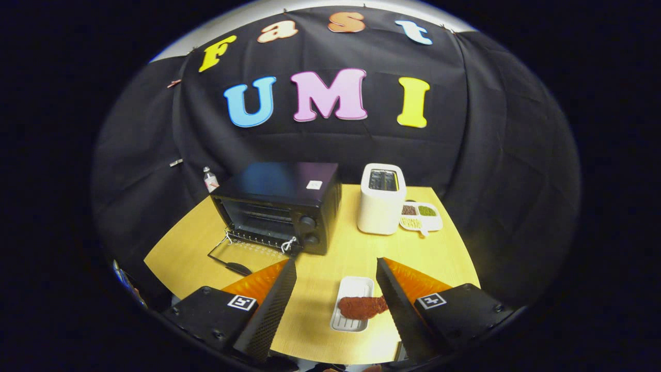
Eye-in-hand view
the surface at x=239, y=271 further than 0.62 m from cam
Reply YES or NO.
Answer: NO
